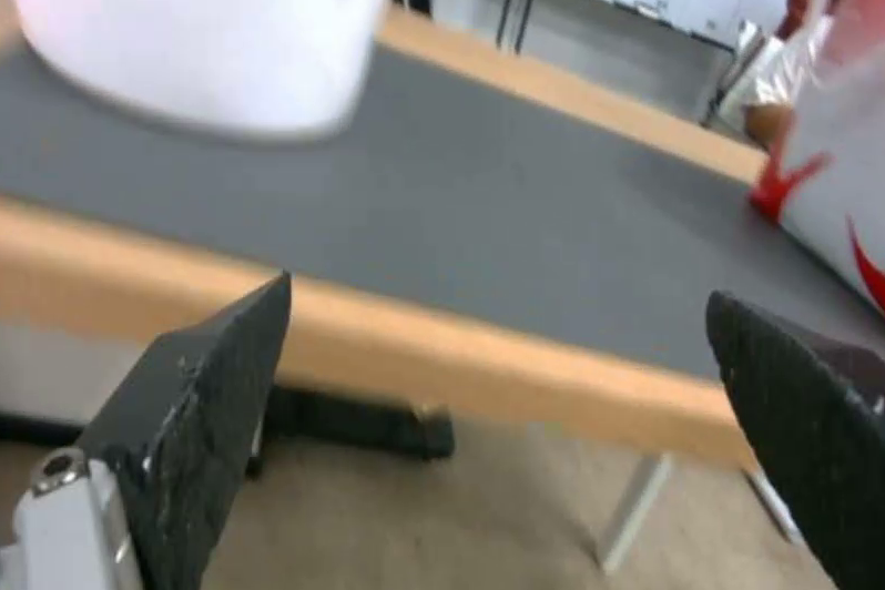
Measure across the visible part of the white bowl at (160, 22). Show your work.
Physical size ~ 19.3 cm
Edges: (21, 22), (377, 22)
Size in pixels = 377 - 21 = 356 px
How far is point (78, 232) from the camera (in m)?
0.22
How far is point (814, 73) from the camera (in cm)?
47.7
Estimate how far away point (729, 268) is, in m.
0.43
